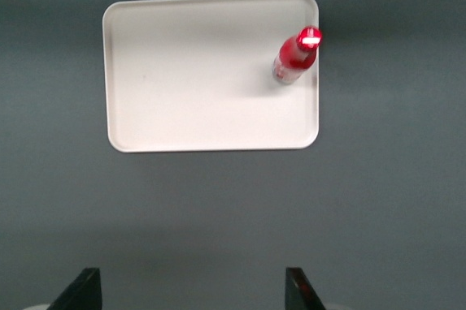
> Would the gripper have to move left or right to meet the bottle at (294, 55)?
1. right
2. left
1
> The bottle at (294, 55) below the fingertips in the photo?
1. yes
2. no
2
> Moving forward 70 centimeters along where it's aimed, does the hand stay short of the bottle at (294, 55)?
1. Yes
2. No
2
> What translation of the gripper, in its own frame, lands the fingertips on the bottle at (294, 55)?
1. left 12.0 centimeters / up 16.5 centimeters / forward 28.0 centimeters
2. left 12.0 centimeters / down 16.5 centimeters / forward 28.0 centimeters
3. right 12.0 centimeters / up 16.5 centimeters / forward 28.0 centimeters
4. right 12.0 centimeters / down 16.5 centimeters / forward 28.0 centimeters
3
